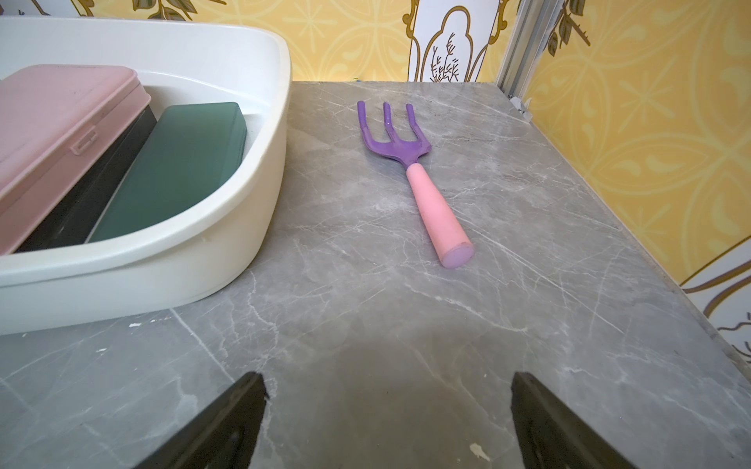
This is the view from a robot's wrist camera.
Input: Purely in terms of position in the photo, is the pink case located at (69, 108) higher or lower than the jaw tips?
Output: Higher
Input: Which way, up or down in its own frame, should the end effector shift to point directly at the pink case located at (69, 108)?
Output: Up
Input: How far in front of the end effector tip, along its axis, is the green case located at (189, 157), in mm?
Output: ~159 mm
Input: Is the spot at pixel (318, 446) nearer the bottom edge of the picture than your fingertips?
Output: Yes
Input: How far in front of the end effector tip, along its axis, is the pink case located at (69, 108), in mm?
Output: ~151 mm
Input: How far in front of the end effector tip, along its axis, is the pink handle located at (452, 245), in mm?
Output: ~106 mm
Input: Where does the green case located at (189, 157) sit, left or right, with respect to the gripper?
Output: Left
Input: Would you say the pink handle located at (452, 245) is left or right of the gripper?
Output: Right
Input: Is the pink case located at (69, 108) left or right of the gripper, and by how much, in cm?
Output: 23.5 cm to the left
